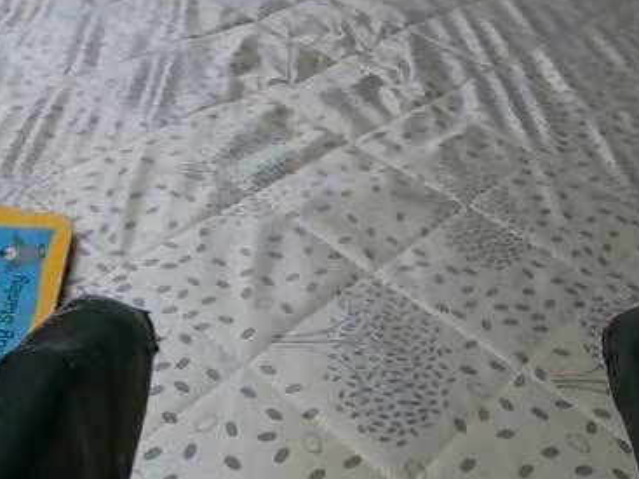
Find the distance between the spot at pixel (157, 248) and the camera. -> The spot at pixel (157, 248) sits about 40.0 cm away.
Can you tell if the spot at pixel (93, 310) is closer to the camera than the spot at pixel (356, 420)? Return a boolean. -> true
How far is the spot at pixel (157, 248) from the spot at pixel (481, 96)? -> They're about 30.8 cm apart.
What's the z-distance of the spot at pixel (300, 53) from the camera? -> It's 59.9 cm away.
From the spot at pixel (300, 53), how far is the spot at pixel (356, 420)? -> The distance is about 36.4 cm.
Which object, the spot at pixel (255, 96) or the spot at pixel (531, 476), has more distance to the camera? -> It would be the spot at pixel (255, 96).
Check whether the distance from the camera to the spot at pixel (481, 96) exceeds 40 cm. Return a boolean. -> true
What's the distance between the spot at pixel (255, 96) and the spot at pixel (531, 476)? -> Just about 34.0 cm.
